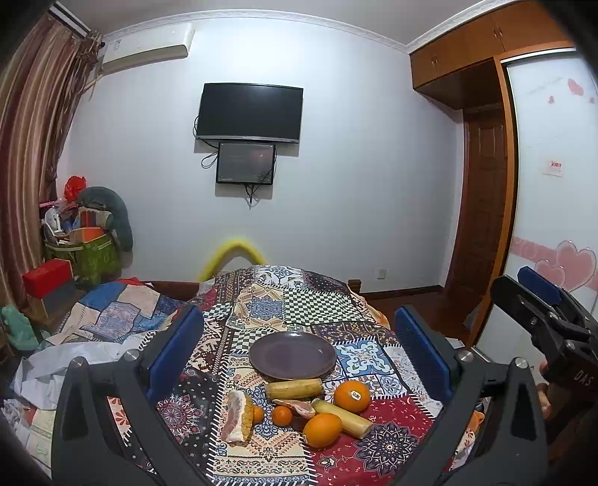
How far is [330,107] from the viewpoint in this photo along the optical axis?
1.530 metres

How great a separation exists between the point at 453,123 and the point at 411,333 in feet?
8.579

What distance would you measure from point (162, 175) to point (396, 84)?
2.077m

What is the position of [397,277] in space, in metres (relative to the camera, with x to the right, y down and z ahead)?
(0.929, 0.342, 2.045)

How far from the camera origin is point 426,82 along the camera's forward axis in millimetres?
1391

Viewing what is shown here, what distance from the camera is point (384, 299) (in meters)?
2.031

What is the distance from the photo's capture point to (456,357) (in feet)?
0.214

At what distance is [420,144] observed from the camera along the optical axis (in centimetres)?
175.1

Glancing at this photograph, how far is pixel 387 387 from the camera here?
39.1 centimetres

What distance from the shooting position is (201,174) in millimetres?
1470

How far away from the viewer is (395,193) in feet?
5.956

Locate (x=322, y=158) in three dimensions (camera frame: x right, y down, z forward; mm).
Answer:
(169, -613, 1620)

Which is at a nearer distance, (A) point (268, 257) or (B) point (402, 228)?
(A) point (268, 257)

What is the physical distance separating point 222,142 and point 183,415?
1511mm

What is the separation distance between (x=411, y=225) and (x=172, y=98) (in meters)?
2.265

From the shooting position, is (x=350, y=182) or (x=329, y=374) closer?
(x=329, y=374)

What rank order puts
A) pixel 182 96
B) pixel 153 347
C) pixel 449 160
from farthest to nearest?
pixel 449 160
pixel 182 96
pixel 153 347

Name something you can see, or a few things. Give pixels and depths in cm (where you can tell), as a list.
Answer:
- wooden door (482, 209): 160.7 cm
- patchwork-covered table (299, 295): 80.5 cm
- TV (249, 112): 136.7 cm
- empty dark purple plate (292, 355): 48.2 cm
- green bag (90, 254)
